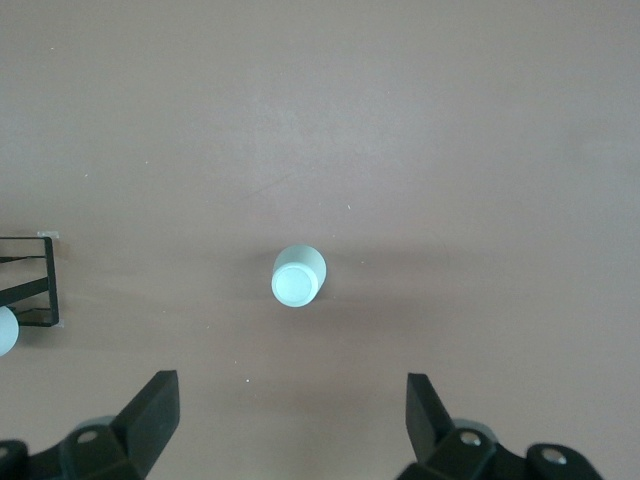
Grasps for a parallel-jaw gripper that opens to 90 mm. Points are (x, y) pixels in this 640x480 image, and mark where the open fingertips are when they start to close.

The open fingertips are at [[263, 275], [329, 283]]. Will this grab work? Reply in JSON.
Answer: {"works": true}

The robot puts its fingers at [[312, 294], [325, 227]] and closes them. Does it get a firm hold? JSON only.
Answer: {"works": false, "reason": "finger_hits_object"}

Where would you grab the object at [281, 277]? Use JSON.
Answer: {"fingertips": [[267, 265], [326, 285]]}

